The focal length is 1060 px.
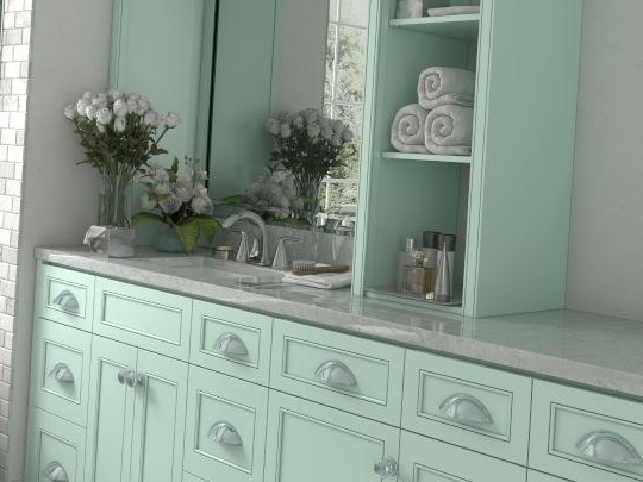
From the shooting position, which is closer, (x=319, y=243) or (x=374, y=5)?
(x=374, y=5)

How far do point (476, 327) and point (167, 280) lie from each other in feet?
3.94

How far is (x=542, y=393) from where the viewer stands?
2.48 meters

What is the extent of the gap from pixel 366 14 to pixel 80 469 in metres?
1.99

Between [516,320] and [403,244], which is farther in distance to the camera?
[403,244]

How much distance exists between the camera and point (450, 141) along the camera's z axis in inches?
122

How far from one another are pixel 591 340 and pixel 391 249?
2.78 feet

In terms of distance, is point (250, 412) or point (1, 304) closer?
point (250, 412)

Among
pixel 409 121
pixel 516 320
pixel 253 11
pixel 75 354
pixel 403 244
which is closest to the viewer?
pixel 516 320

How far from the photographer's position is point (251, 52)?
4369 mm

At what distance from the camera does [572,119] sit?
126 inches

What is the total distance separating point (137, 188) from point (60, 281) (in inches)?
22.4

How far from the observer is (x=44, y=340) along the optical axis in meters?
4.18

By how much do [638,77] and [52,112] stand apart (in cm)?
232

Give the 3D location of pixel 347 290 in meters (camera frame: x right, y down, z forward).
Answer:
(0.08, 0.16, 3.41)

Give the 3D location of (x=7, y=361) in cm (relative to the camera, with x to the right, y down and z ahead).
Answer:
(-124, 47, 424)

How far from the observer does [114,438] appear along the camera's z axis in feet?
12.6

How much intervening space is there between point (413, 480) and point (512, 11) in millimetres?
1321

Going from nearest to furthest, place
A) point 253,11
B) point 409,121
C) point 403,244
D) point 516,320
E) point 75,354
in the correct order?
1. point 516,320
2. point 409,121
3. point 403,244
4. point 75,354
5. point 253,11

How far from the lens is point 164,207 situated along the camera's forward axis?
420cm

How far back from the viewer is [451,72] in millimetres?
3142

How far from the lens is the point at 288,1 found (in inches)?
165

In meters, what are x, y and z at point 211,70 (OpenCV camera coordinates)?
(-0.48, -0.74, 4.56)
